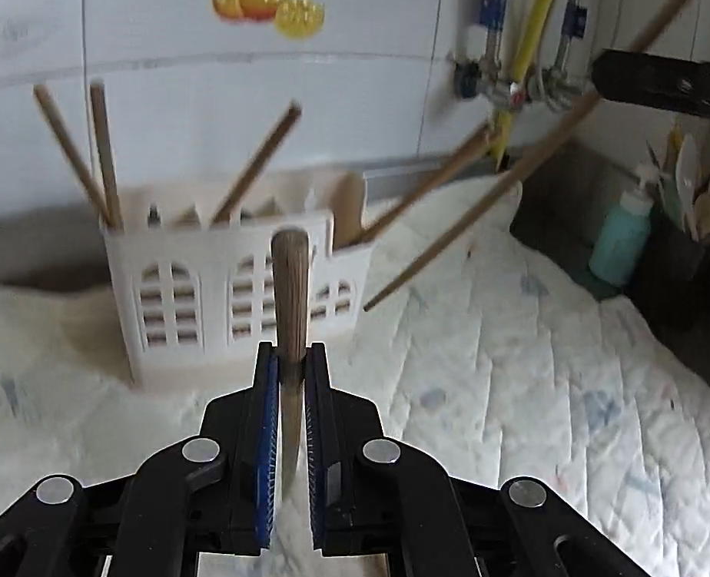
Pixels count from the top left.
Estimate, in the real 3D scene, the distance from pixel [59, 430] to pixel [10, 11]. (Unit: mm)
My estimate is 301 mm.
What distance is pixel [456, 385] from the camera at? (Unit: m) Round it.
Pixel [456, 385] sits about 0.39 m away.
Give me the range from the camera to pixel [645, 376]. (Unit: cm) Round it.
It's 41 cm away.
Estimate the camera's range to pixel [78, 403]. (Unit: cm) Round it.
Pixel [78, 403] sits about 31 cm away.
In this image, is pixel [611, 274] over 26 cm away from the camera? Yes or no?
yes
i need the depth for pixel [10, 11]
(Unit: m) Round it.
It's roughly 0.22 m from the lens.
